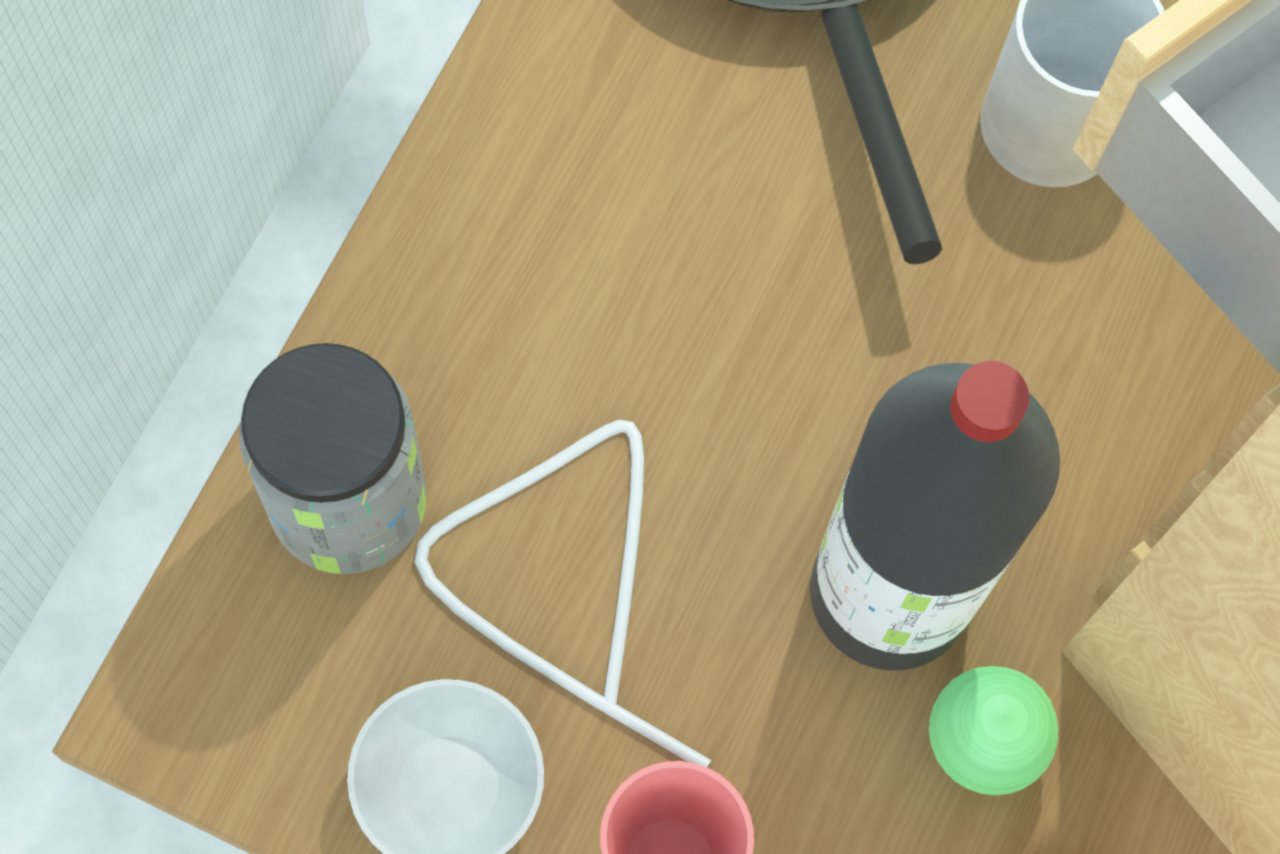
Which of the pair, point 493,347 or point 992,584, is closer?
point 992,584

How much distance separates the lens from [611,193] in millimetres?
1291

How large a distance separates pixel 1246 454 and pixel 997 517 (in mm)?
124

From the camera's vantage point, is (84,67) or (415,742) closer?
(415,742)

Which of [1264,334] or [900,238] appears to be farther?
[900,238]

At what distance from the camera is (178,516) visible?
2.012 meters

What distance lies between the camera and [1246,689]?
1.029m

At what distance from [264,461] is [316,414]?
0.034 m

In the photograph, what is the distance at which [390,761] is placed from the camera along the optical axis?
1.171 m

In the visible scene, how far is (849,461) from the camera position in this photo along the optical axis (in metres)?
1.242

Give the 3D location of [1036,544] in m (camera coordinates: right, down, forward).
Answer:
(0.217, 0.064, 1.230)

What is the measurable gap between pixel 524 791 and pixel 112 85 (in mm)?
727

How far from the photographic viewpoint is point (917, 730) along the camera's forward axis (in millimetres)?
1194

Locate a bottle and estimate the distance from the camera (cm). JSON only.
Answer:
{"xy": [932, 512], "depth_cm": 97.3}

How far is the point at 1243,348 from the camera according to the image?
1271mm

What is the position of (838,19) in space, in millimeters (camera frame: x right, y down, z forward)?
(113, -232, 1281)

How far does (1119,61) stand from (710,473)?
45.2 cm

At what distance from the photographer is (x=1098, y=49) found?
129.3 cm
